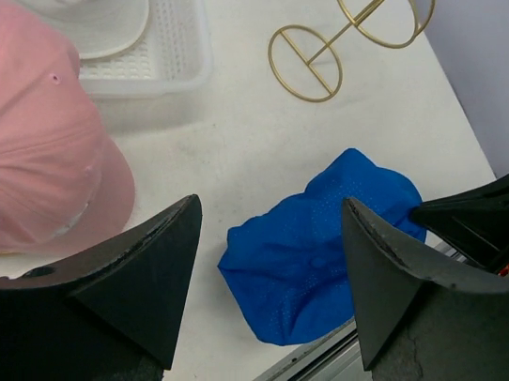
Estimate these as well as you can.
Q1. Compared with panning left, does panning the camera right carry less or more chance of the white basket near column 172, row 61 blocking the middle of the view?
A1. Less

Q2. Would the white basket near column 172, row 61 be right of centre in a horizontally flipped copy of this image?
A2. Yes

